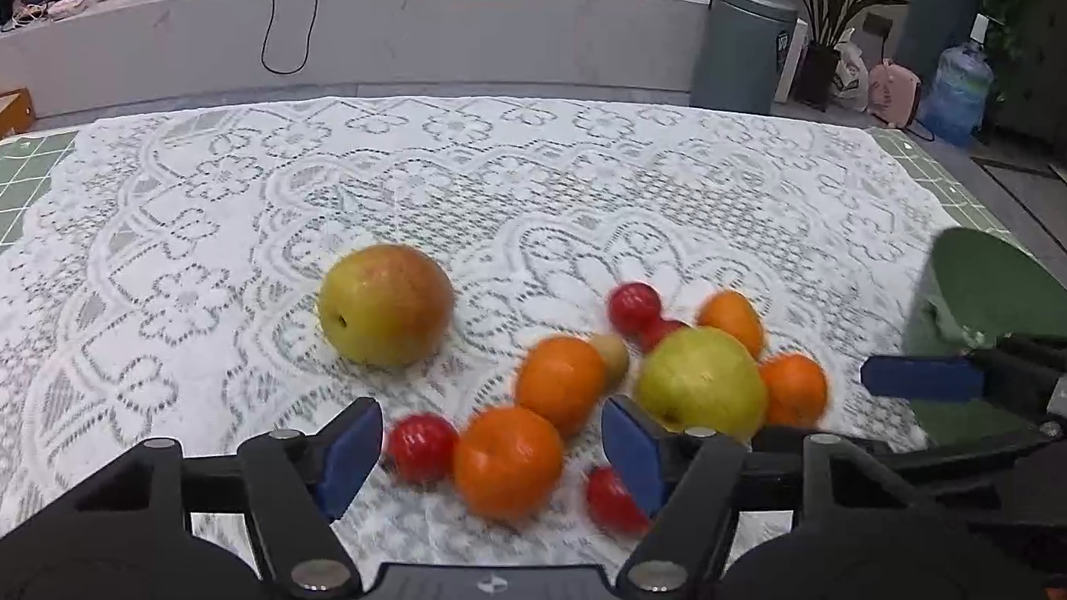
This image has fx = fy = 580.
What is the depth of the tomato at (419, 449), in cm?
24.7
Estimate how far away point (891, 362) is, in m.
0.191
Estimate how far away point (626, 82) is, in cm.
161.2
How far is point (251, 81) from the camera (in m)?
1.427
